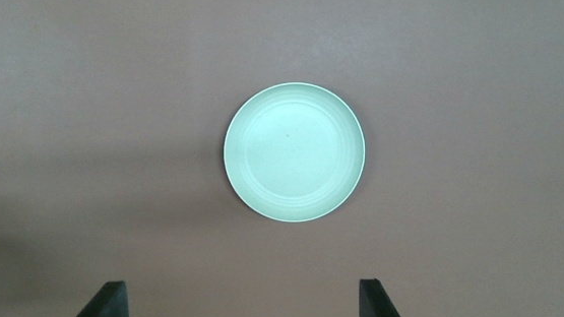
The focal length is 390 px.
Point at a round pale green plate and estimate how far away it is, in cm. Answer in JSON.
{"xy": [293, 153], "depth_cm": 63.9}
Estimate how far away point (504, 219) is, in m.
0.666
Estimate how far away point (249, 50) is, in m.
0.622
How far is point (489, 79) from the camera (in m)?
0.632
